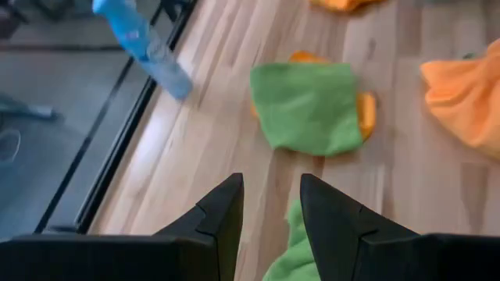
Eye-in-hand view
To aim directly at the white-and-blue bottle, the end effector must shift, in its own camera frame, up.
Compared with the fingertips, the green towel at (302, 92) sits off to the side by 0.072 m right.
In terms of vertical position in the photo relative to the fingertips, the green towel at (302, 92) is further up.
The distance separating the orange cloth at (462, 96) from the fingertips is 0.356 m.
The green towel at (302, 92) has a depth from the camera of 0.415 m.
